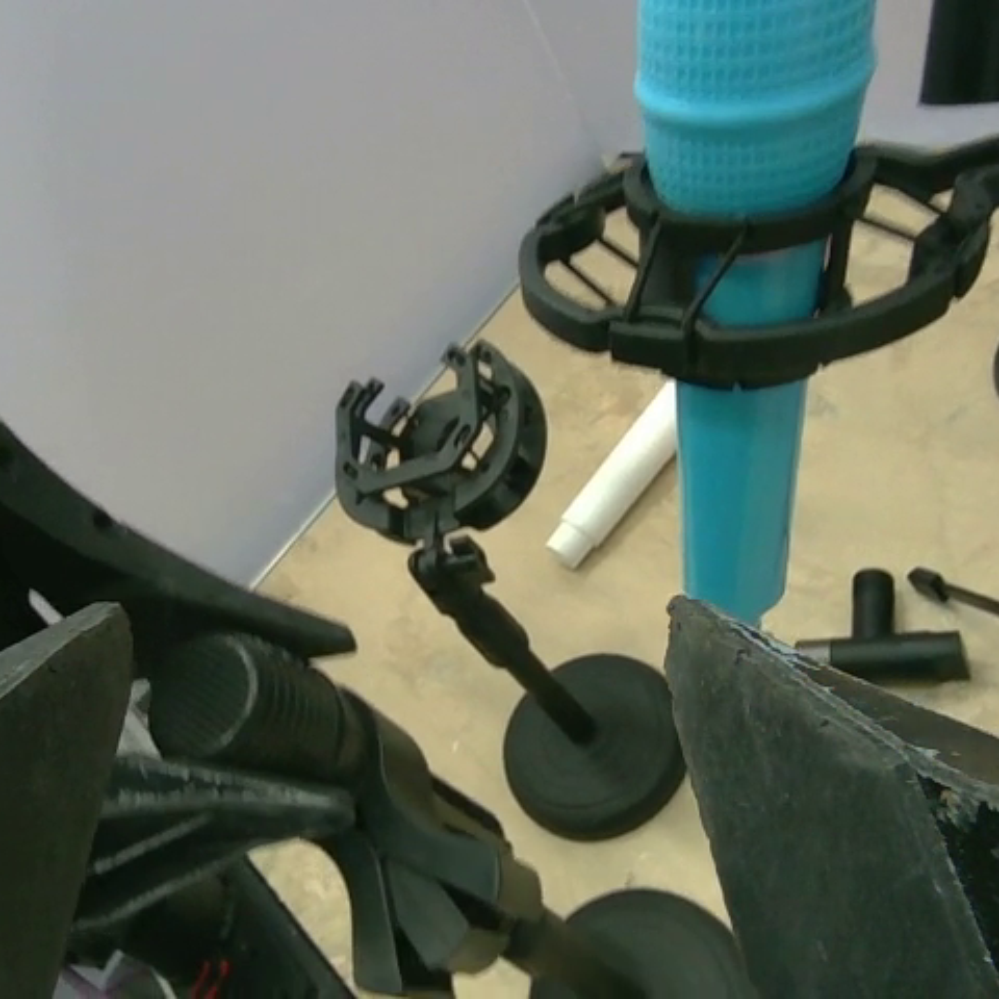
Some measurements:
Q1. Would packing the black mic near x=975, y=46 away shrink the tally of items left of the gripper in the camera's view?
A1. No.

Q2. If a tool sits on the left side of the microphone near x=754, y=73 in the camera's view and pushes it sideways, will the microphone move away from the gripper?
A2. Yes.

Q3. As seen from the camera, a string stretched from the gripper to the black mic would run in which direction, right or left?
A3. Right.

